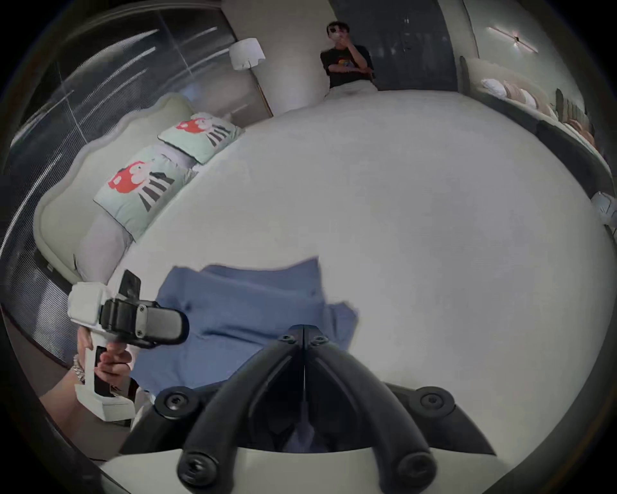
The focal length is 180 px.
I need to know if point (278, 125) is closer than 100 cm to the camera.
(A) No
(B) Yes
B

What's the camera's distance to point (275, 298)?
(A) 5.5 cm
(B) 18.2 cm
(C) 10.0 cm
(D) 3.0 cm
B

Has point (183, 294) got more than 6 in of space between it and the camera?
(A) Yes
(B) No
A

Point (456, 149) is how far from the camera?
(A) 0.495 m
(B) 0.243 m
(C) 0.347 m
B

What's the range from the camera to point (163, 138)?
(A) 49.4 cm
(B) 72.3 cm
B

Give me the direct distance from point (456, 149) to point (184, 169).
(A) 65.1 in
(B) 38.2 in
B

